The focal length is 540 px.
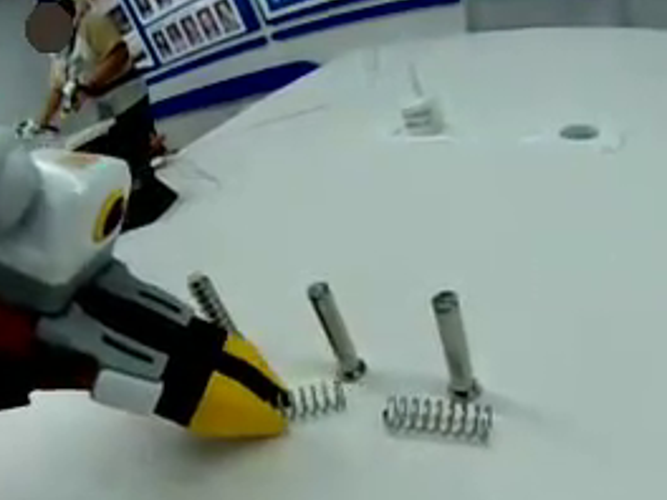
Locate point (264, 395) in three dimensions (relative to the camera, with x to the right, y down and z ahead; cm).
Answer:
(-3.7, 7.7, 27.4)

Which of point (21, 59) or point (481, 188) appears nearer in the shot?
point (481, 188)

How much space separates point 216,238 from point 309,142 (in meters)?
0.226

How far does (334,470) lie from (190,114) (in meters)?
3.837

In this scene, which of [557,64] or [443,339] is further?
[557,64]

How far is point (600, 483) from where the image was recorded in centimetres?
18.1

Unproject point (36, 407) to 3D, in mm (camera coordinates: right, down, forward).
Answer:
(-243, 119, 370)

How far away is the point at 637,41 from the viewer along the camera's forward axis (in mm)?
745

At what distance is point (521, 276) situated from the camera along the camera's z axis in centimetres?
31.3

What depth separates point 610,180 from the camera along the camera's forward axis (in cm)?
38.1

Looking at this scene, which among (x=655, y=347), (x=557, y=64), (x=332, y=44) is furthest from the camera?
(x=332, y=44)

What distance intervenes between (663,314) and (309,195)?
355 millimetres

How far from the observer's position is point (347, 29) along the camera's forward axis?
258.3 centimetres

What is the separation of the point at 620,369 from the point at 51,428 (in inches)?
14.77

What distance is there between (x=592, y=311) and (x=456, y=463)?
120mm

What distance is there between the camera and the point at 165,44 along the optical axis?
341.9 cm

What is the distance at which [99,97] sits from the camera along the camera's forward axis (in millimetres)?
2393

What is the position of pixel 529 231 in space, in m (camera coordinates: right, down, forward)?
(0.135, -0.018, 0.353)

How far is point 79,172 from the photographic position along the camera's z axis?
213 mm

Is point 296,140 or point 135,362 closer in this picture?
point 135,362

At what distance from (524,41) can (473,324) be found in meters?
0.783

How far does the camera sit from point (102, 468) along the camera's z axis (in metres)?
0.282

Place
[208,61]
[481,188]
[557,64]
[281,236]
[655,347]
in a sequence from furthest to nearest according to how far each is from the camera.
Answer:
[208,61] → [557,64] → [281,236] → [481,188] → [655,347]
